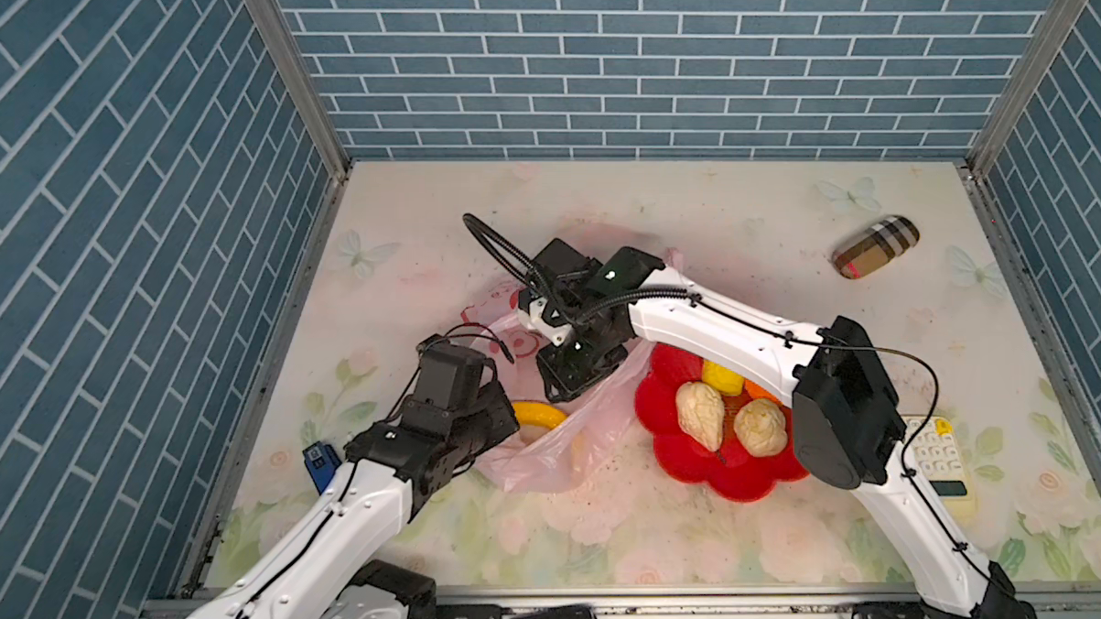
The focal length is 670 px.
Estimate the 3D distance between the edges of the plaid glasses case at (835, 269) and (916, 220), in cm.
17.2
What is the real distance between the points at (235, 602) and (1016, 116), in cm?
125.7
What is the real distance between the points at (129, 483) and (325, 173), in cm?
62.7
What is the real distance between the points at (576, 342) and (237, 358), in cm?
55.1
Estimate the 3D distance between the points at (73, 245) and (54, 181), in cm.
6.6
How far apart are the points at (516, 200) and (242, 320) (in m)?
0.454
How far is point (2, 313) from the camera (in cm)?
59.7
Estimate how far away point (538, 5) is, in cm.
102.5
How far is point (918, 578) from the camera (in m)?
0.654
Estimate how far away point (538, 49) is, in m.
1.086
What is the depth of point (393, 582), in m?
0.660
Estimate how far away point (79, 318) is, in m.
0.684
